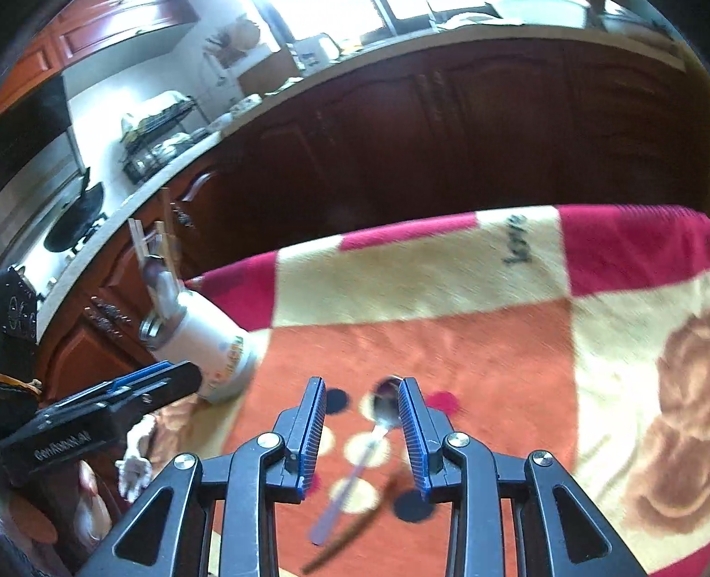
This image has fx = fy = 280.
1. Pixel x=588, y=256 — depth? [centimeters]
20.0
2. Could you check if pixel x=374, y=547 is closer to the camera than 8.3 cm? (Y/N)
N.
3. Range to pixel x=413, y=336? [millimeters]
265
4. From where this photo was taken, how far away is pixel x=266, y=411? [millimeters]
276
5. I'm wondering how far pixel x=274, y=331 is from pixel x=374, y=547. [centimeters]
27.7
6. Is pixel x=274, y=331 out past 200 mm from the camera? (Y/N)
Y.
